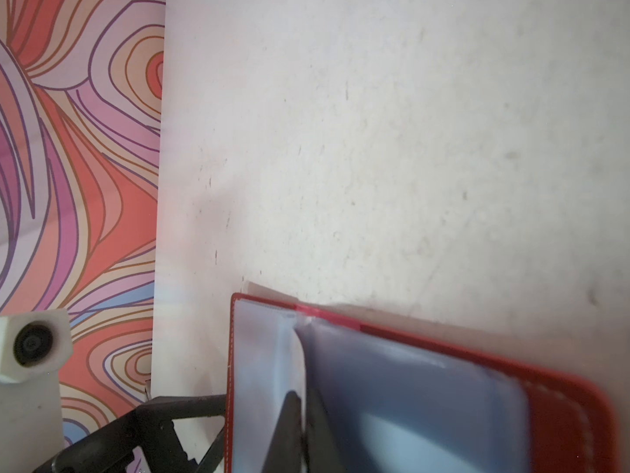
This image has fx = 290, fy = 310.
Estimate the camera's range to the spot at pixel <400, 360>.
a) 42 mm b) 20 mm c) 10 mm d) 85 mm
d
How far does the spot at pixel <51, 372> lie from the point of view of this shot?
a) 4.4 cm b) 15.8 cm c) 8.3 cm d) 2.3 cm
b
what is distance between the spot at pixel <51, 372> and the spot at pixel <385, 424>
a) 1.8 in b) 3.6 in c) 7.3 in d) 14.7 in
c
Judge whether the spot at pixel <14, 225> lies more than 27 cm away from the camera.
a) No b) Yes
b
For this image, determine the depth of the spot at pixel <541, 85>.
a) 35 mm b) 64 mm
b
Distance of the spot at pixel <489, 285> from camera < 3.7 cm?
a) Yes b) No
b
